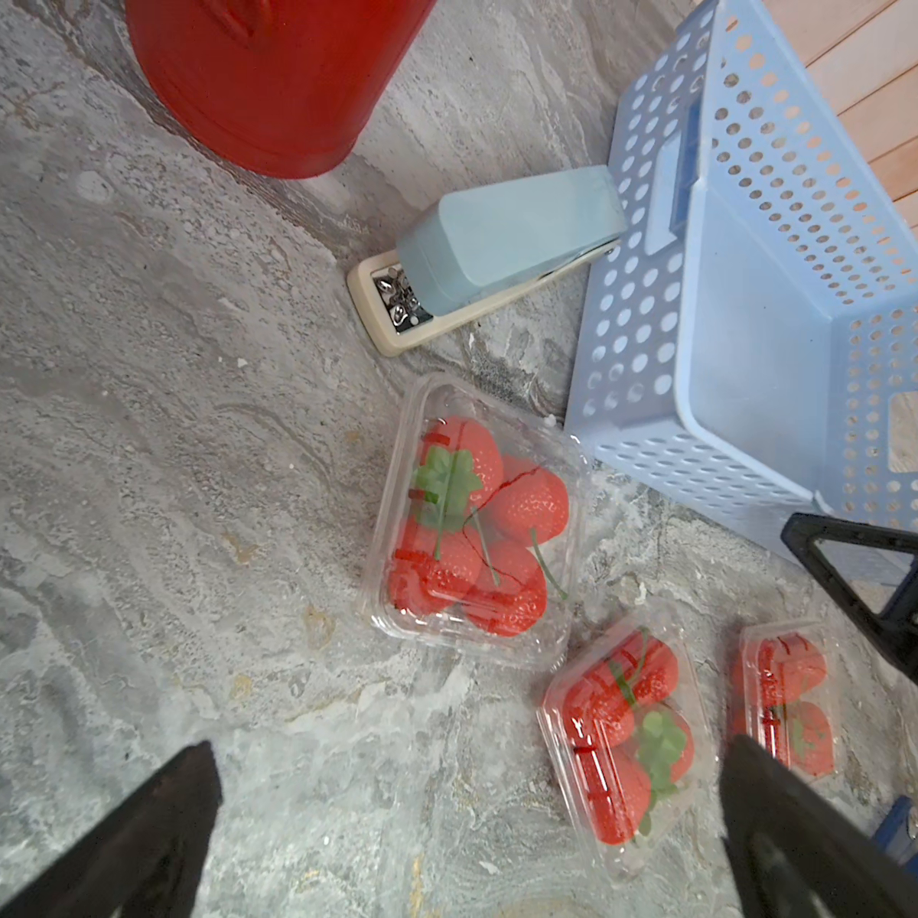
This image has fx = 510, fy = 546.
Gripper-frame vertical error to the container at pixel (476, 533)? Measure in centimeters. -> 2.8cm down.
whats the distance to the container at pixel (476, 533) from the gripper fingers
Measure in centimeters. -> ~11.6cm.
